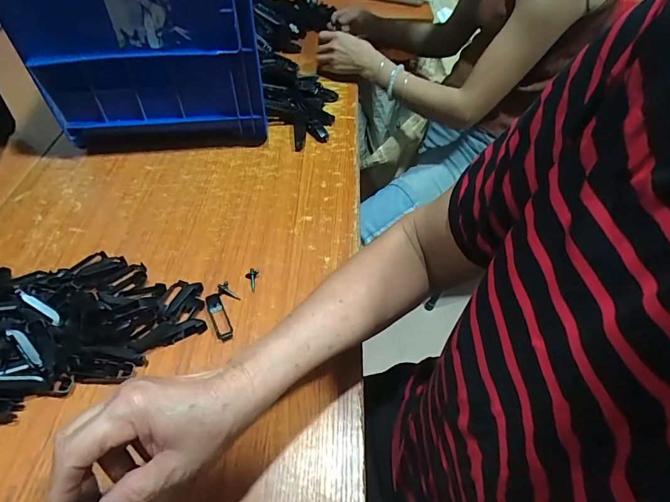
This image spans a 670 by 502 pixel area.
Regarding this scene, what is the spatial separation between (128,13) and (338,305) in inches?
17.80

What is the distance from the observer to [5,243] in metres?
0.490

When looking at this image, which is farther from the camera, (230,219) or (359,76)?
(359,76)

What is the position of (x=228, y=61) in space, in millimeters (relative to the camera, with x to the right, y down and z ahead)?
(-142, -252, 519)

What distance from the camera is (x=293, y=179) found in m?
0.589

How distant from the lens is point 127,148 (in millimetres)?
614

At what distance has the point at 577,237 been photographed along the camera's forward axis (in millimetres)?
221

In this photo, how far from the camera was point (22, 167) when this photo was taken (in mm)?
589

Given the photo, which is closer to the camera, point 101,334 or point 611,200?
point 611,200

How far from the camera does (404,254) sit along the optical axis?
0.367m

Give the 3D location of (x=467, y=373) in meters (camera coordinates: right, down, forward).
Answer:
(0.093, 0.086, 0.278)

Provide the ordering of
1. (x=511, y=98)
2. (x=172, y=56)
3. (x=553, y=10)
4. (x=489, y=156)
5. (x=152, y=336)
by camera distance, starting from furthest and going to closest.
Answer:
1. (x=511, y=98)
2. (x=553, y=10)
3. (x=172, y=56)
4. (x=152, y=336)
5. (x=489, y=156)

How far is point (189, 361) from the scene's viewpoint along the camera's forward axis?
408 millimetres

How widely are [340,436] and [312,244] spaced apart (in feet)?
0.767

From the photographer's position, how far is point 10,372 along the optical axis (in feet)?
1.211

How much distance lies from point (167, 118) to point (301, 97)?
229 mm

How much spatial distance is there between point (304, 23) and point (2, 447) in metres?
0.901

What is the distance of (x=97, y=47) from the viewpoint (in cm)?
50.9

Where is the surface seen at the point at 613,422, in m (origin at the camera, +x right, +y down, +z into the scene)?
(0.136, 0.084, 0.196)

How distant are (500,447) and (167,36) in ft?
1.879

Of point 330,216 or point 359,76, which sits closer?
point 330,216

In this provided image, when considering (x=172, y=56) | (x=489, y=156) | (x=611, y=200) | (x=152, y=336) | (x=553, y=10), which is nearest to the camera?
(x=611, y=200)

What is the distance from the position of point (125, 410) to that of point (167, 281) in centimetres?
24.5
